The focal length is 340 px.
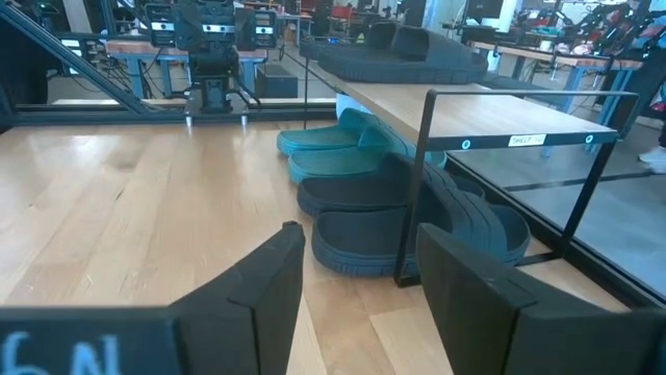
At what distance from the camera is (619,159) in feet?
9.931

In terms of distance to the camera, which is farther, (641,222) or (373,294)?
(641,222)

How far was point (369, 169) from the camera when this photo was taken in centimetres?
47.2

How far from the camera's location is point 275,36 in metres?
0.549

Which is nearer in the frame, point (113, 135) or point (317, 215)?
point (317, 215)

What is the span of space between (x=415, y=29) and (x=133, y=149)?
1.590 ft

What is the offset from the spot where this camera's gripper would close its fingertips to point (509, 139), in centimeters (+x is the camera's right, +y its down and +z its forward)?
(13.0, -5.7, 15.8)

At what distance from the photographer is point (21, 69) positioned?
626 millimetres

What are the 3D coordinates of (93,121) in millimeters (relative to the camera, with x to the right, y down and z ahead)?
(-472, -130, 653)

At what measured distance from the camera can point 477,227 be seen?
321 millimetres

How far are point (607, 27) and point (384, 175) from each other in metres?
3.948

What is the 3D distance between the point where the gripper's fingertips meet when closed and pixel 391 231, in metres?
0.251

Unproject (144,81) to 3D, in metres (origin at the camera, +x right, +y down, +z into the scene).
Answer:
(-1.120, -0.625, 1.971)

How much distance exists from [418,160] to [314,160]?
0.823 ft

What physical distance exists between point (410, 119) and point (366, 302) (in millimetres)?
167

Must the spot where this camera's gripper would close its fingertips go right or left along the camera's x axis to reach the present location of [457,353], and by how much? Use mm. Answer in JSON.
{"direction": "right", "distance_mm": 19}

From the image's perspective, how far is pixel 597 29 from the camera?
315.8 cm

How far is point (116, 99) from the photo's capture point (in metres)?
0.657

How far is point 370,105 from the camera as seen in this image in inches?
13.75

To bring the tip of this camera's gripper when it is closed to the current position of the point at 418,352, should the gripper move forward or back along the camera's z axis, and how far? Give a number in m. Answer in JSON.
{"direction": "forward", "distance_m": 0.150}

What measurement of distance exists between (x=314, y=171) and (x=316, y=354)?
25.7cm

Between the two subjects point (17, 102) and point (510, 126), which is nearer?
point (510, 126)

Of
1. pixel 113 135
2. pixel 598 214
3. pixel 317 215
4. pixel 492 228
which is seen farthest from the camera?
pixel 598 214

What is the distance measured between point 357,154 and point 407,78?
138 millimetres

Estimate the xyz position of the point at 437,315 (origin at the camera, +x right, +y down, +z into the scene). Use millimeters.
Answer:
(28, 34, 91)

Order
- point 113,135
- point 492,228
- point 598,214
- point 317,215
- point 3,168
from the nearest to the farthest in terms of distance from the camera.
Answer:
point 492,228 → point 317,215 → point 3,168 → point 113,135 → point 598,214

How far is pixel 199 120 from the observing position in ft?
2.248
